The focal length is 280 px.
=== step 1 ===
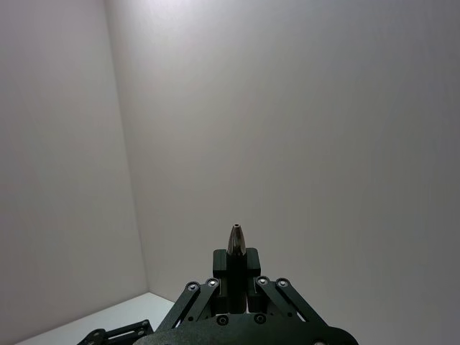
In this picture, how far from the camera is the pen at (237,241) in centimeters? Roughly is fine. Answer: about 15 centimetres
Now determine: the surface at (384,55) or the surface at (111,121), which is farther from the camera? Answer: the surface at (111,121)
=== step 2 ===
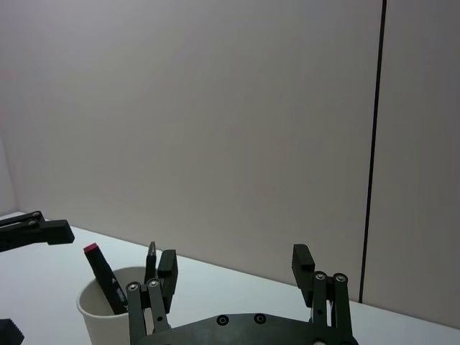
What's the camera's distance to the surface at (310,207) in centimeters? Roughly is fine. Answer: about 43 centimetres
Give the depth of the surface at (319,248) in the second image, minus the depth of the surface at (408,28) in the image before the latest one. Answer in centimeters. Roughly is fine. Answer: 11 centimetres
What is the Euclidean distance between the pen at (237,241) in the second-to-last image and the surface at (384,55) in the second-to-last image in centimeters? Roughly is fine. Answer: about 33 centimetres
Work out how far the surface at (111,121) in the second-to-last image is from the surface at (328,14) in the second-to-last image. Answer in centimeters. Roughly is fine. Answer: about 76 centimetres
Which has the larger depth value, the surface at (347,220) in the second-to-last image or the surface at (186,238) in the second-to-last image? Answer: the surface at (186,238) in the second-to-last image
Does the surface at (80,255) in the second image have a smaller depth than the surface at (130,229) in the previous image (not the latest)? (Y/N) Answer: Y
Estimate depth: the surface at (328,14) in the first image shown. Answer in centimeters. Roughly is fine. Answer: about 40 centimetres
